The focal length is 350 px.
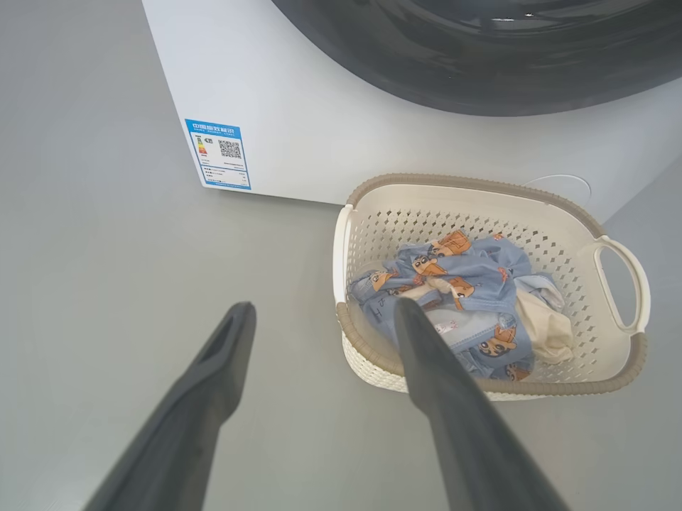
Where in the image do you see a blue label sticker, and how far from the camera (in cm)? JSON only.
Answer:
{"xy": [220, 154], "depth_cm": 42.3}

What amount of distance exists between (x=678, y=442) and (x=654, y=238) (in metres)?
0.304

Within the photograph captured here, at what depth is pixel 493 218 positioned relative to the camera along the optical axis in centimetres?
41.5

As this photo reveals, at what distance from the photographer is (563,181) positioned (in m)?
0.420

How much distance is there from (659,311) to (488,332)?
0.324 metres

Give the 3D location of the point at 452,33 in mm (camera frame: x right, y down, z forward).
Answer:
(83, -167, 260)

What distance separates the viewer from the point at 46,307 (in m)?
0.394

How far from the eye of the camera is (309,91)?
34.4 centimetres

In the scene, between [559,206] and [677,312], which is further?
[677,312]

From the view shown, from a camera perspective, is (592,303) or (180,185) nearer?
(592,303)

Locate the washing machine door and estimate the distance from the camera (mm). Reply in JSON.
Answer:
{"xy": [519, 64], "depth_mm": 271}

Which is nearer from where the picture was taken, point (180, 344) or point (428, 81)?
point (428, 81)

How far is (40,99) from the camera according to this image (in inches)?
22.63

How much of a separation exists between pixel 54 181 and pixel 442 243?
53.8 centimetres

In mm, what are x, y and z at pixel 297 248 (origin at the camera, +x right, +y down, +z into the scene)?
(-58, -9, 469)

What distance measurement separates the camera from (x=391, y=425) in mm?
372

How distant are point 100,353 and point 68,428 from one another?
75mm

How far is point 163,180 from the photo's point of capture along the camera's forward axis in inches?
19.93

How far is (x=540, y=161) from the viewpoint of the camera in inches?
15.69
